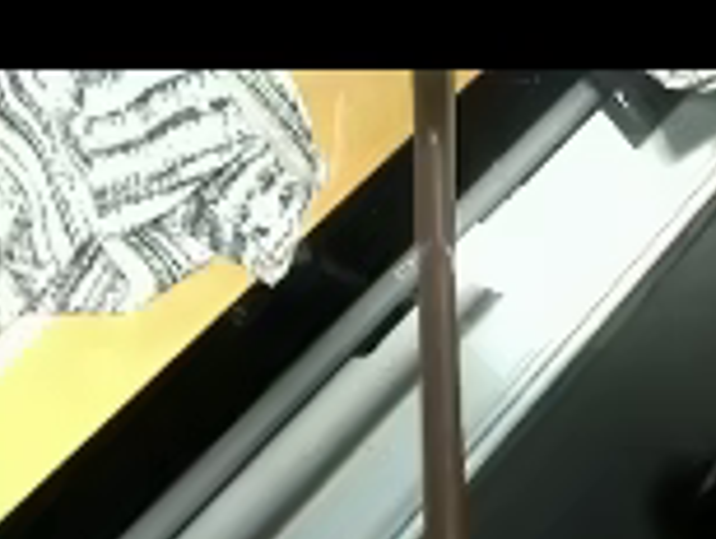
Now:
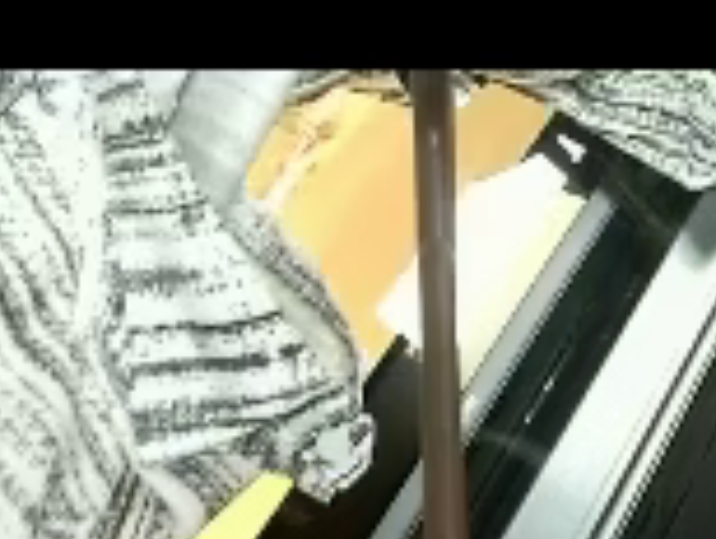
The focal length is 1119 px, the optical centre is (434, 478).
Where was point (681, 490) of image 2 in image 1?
[600, 344]
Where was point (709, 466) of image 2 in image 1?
[631, 329]
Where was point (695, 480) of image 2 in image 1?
[615, 339]
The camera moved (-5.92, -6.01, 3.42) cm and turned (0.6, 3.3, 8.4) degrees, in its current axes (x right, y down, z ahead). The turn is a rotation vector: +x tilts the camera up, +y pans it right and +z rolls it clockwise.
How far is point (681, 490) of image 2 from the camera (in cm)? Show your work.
In image 1: (600, 344)
Lens distortion: small
With the camera's turn undone = (600, 344) rotated by (-0.6, -3.3, -8.4) degrees = (514, 339)
Shift in x = 514 − 681 = -167 px
Pixels from centre = 514 − 434 = 80 px
Depth = (focal length × move right − pixels from centre × move ahead) / shift = (1119 × (-5.92) − 80 × 3.42) / (-167) = (-6624.48 − 273.6) / (-167) = -6898.08 / (-167) = 41.3 cm
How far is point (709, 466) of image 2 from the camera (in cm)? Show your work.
In image 1: (631, 329)
Lens distortion: small
With the camera's turn undone = (631, 329) rotated by (-0.6, -3.3, -8.4) degrees = (542, 320)
Shift in x = 542 − 709 = -167 px
Pixels from centre = 542 − 434 = 108 px
Depth = (focal length × move right − pixels from centre × move ahead) / shift = (1119 × (-5.92) − 108 × 3.42) / (-167) = (-6624.48 − 369.36) / (-167) = -6993.84 / (-167) = 41.9 cm
